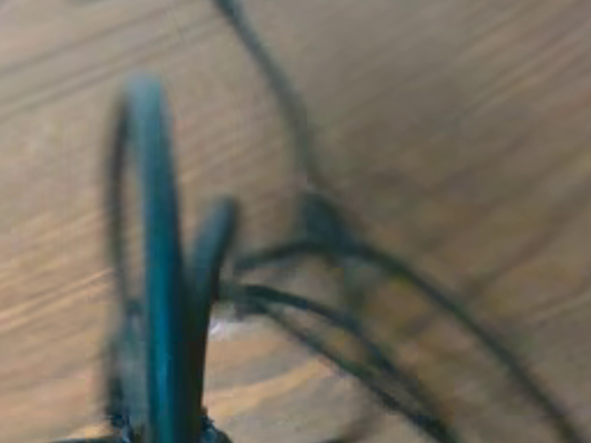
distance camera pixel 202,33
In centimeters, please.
38.7 centimeters
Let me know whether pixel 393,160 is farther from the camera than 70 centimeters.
no
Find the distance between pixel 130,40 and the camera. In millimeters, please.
394 millimeters
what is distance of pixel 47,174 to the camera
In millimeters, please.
369 millimeters
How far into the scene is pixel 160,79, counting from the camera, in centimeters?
38.0 centimeters
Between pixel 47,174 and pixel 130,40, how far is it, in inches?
3.4 inches
